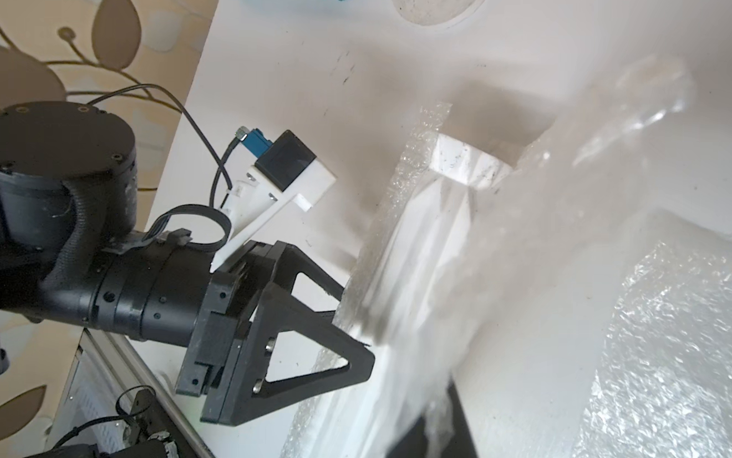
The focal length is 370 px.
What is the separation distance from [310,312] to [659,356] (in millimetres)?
221

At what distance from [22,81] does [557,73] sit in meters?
0.658

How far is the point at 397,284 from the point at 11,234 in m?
0.221

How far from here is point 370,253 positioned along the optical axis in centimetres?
30.5

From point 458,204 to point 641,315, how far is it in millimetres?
141

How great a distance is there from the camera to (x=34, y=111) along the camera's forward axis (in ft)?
0.796

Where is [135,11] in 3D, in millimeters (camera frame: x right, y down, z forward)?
(-344, -309, 593)

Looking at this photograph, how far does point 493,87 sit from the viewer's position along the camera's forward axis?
29.7 centimetres

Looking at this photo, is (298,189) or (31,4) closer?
(298,189)

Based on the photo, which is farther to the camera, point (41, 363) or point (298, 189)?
point (41, 363)

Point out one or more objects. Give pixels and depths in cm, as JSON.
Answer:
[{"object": "vase", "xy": [344, 434], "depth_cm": 30.6}]

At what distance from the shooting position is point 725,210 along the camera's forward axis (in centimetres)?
20.0

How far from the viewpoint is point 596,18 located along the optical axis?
0.818 feet

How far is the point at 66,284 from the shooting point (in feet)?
0.800

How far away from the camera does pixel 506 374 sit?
280mm

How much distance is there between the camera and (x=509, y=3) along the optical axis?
0.293 meters

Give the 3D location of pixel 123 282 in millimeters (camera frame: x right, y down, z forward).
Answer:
(-140, 27, 249)

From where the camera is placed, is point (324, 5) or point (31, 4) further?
point (31, 4)
